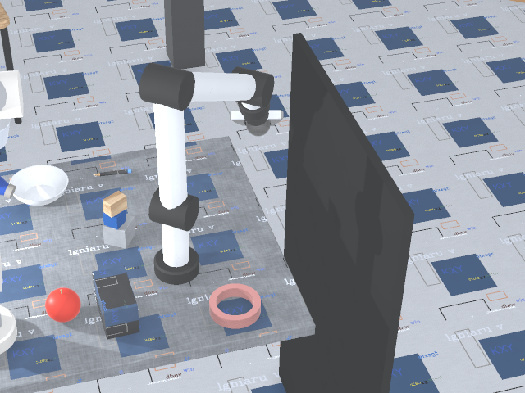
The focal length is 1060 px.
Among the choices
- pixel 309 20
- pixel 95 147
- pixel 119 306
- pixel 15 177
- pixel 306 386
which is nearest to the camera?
pixel 119 306

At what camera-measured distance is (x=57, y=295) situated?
2054 mm

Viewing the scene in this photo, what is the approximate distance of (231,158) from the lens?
98.61 inches

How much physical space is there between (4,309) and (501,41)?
3.237 metres

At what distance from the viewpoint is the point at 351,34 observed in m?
4.761

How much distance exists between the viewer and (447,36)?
4765 millimetres

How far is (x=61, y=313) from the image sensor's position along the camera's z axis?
6.712ft

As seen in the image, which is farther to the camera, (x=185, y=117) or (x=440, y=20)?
(x=440, y=20)

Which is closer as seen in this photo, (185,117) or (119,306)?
(119,306)

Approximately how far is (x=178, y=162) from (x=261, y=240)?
36.4 centimetres

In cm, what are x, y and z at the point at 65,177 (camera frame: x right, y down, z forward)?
(-44.3, -4.3, 238.4)

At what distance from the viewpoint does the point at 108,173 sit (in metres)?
2.440

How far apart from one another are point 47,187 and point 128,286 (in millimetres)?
453

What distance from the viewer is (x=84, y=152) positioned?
404.9cm

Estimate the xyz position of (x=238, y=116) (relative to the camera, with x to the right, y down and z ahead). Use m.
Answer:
(-0.055, -0.181, 2.398)

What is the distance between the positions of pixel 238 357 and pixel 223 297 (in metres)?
1.159

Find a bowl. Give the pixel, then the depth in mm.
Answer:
[39, 184], 2408 mm

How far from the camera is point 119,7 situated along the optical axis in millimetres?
4911
